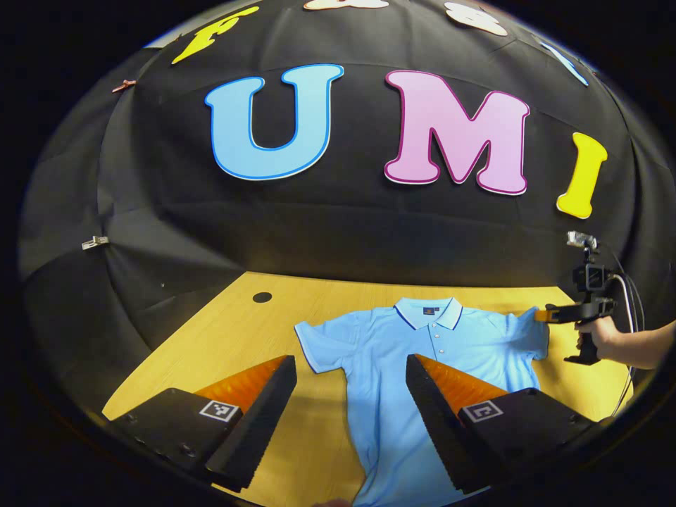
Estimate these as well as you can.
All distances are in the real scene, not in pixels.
[INFO] line length the spot at x=529, y=186 to the spot at x=178, y=191: 89 cm
[INFO] foreground pick, the spot at x=302, y=201 vs the spot at x=197, y=255: the spot at x=302, y=201
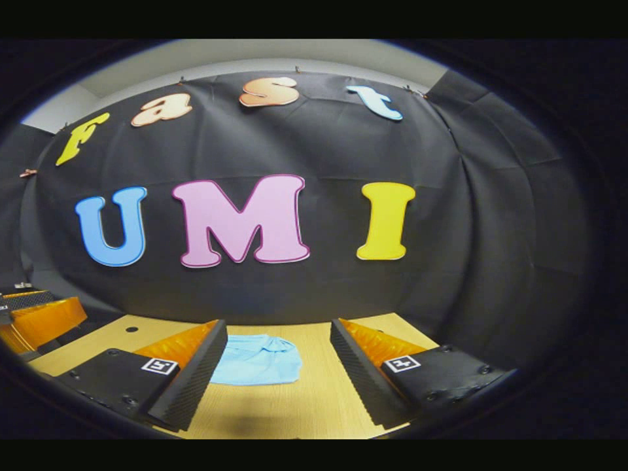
[INFO] line length the spot at x=233, y=286 to the spot at x=345, y=179: 50 cm
[INFO] foreground pick, the spot at x=432, y=282 vs the spot at x=233, y=286: the spot at x=233, y=286
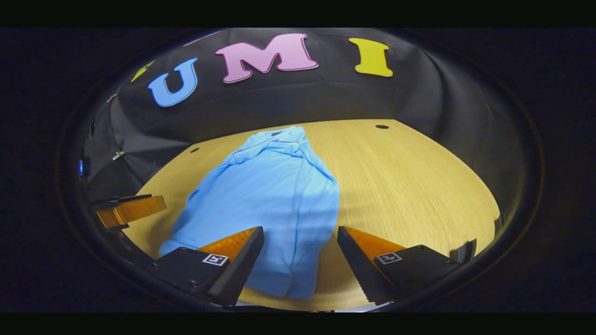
[INFO] line length the spot at x=264, y=144 to the spot at x=324, y=170: 23 cm
[INFO] foreground pick, the spot at x=277, y=262 vs the spot at x=413, y=147: the spot at x=277, y=262
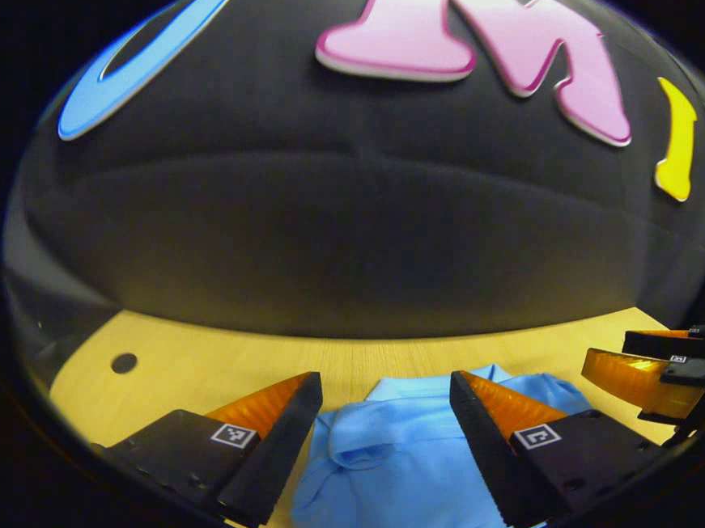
[INFO] line length the spot at x=193, y=182 to the spot at x=320, y=187: 11 cm
[INFO] foreground pick, the spot at x=295, y=167 vs the spot at x=374, y=261: the spot at x=295, y=167
